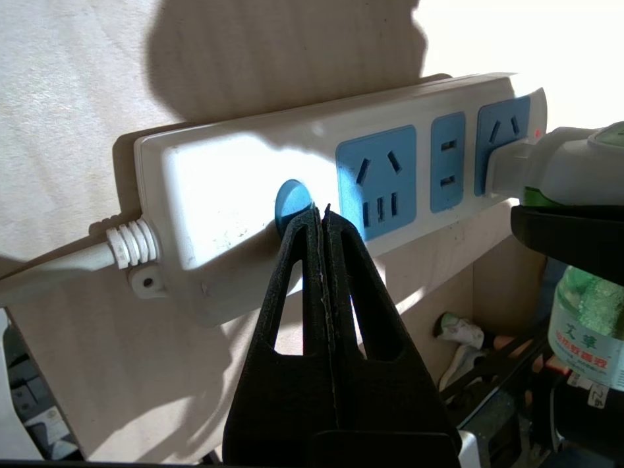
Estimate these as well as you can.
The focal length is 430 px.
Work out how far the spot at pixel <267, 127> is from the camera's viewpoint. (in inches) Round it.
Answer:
around 5 inches
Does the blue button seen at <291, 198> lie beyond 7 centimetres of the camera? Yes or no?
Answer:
yes
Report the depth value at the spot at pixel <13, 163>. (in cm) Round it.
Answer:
around 11 centimetres
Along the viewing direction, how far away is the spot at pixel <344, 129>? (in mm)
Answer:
around 149 millimetres
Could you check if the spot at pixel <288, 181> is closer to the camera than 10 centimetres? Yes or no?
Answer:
no
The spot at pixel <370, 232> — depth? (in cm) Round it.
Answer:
around 17 centimetres
